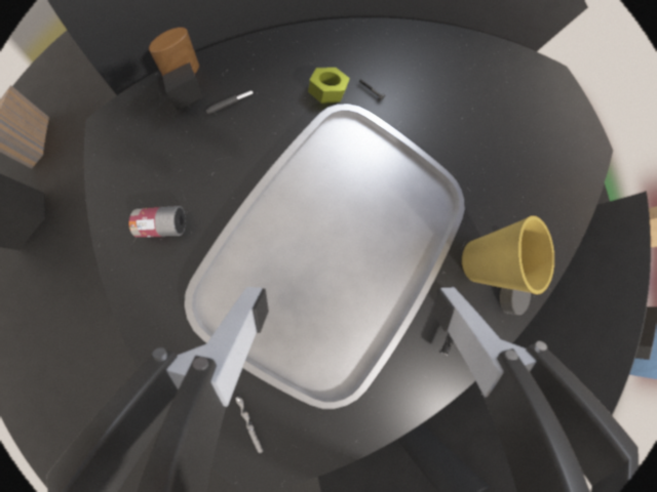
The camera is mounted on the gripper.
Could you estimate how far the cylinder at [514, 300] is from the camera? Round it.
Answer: 22 cm
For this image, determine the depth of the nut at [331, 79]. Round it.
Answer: 22 cm
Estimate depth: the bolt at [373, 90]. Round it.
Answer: 23 cm
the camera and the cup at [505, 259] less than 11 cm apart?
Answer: No
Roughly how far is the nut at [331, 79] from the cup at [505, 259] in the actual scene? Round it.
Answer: 26 cm
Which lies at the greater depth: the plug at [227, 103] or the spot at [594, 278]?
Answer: The spot at [594, 278]
